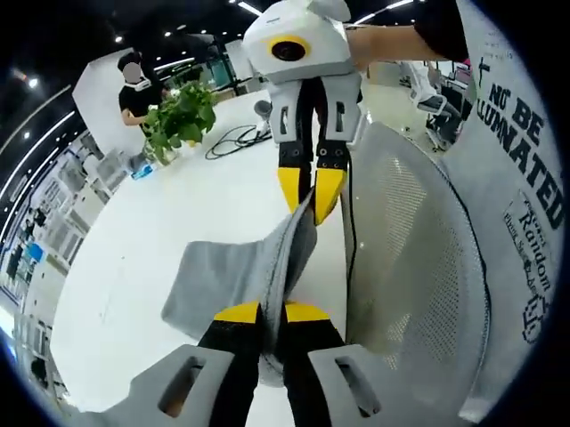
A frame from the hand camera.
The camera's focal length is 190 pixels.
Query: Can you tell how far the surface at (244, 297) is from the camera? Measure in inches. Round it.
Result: 11 inches.
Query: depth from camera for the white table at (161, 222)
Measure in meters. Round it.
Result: 0.47 meters.
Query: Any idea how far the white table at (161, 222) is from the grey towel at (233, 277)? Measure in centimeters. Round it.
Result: 32 centimeters.
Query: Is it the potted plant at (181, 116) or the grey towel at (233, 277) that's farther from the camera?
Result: The potted plant.
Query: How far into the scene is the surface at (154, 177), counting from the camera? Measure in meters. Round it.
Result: 0.72 meters.
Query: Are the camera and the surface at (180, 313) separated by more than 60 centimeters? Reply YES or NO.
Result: NO.
